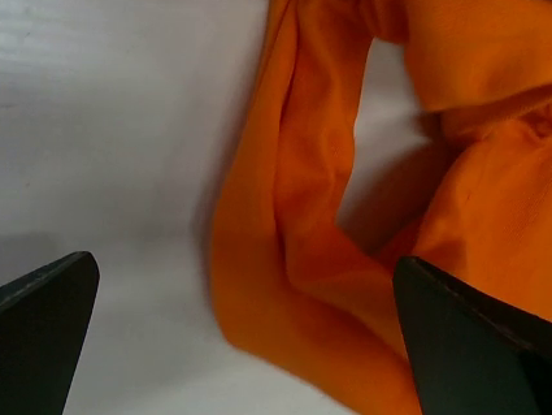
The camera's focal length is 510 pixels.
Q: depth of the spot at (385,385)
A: 180 mm
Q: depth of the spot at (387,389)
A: 180 mm
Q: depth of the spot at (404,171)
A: 277 mm
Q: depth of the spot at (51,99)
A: 167 mm
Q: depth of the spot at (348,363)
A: 183 mm
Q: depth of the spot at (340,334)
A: 186 mm
